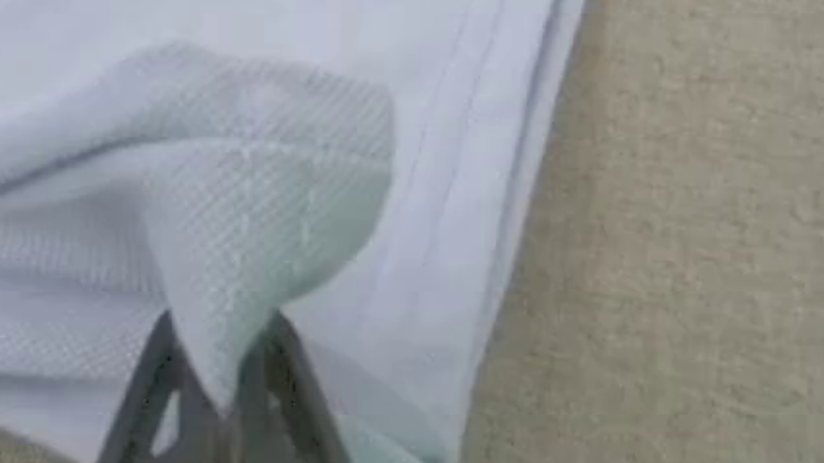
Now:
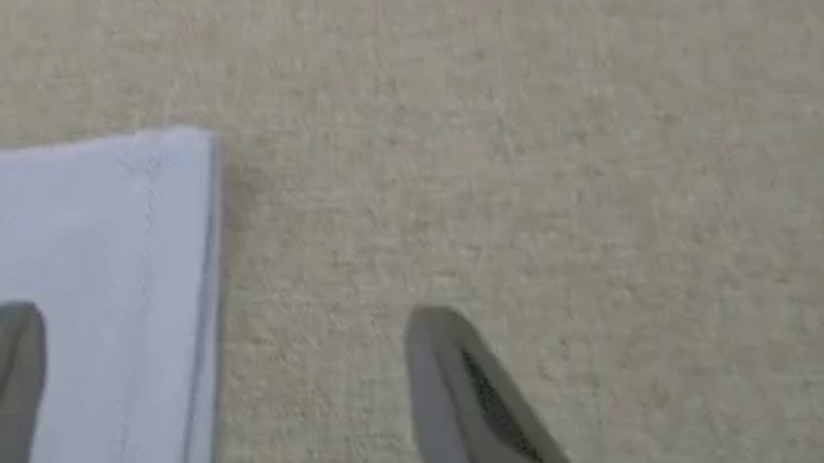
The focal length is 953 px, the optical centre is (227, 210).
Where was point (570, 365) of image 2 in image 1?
[819, 211]
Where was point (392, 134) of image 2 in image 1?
[692, 8]
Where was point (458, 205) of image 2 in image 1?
[742, 73]
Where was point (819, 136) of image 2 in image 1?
out of view
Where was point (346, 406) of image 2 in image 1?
[610, 192]
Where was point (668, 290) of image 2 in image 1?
out of view
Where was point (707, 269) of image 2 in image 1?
out of view
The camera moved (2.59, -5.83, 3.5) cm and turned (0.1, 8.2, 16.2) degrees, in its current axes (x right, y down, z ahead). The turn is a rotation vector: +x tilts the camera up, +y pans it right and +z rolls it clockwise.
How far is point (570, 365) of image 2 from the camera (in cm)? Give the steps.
Same point in image 1: (819, 211)
Lens distortion: small
Corrected for the turn = (819, 211) rotated by (-0.1, -8.2, -16.2) degrees = (625, 77)
Disparity in y = 77 - 365 = -288 px
Pixels from centre = 77 - 210 = -133 px
Depth = (focal length × move down - pixels from centre × move ahead) / disparity = (953 × (-5.83) - (-133) × 3.5) / (-288) = (-5555.99 - (-465.5)) / (-288) = -5090.49 / (-288) = 17.7 cm
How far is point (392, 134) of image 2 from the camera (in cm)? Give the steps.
Same point in image 1: (692, 8)
Lens distortion: small
Corrected for the turn = (692, 8) rotated by (-0.1, -8.2, -16.2) degrees = (466, -77)
Disparity in y = -77 - 134 = -211 px
Pixels from centre = -77 - 210 = -287 px
Depth = (focal length × move down - pixels from centre × move ahead) / disparity = (953 × (-5.83) - (-287) × 3.5) / (-211) = (-5555.99 - (-1004.5)) / (-211) = -4551.49 / (-211) = 21.6 cm
